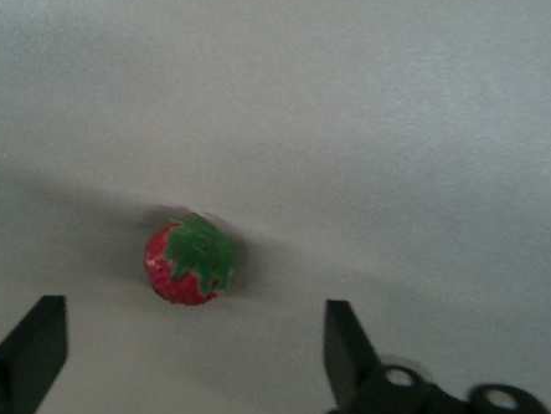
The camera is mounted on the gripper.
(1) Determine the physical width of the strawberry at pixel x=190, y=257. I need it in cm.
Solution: The estimated width of the strawberry at pixel x=190, y=257 is 3.1cm.
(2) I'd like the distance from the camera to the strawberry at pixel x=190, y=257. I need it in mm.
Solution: In this image, the depth of the strawberry at pixel x=190, y=257 is roughly 161mm.
